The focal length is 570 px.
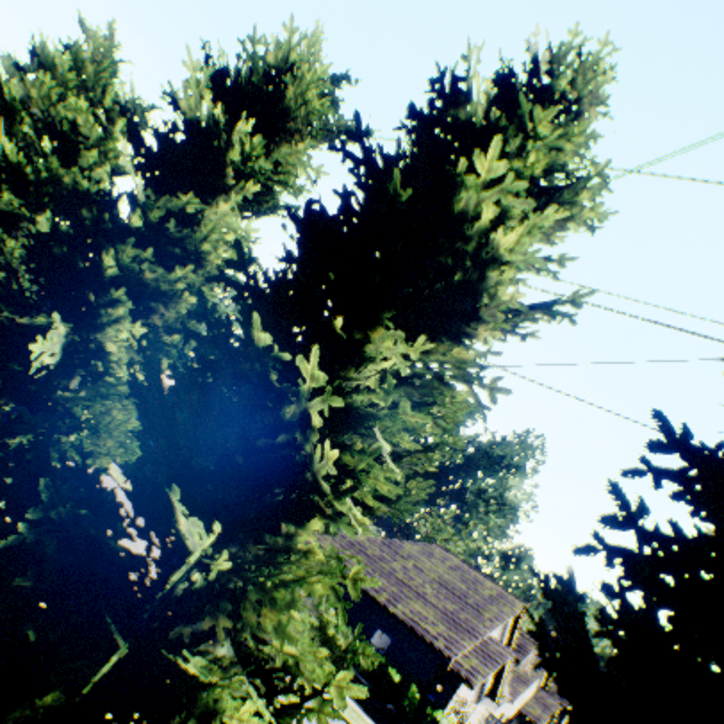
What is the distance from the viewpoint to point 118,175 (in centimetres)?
1507

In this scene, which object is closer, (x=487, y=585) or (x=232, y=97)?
(x=232, y=97)

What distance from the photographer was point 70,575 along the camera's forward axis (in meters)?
5.11

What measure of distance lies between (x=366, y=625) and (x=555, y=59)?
23565 millimetres

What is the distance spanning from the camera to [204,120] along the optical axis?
1016cm

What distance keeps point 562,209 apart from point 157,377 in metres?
5.35

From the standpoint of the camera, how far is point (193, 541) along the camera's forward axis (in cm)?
496

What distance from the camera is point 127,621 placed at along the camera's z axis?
19.9 feet

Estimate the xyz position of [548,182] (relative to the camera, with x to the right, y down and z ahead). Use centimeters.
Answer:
(244, -233, 799)

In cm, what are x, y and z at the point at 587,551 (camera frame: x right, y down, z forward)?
(177, 151, 449)

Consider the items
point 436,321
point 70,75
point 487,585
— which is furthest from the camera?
point 487,585

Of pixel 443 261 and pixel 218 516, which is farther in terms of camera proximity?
pixel 443 261

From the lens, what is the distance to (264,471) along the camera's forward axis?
584 centimetres

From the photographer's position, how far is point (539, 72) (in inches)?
337

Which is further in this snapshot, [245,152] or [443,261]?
[245,152]

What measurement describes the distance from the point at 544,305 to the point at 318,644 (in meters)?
5.07

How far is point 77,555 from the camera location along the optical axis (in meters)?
5.02

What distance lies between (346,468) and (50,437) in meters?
2.97

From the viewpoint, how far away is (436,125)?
7.97 m

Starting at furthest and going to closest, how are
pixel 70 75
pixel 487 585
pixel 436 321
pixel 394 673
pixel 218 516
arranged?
1. pixel 487 585
2. pixel 394 673
3. pixel 70 75
4. pixel 436 321
5. pixel 218 516

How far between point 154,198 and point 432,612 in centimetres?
2244

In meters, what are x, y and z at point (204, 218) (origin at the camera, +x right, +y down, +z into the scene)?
(-2.97, -2.65, 10.81)

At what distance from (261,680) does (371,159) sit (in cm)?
616
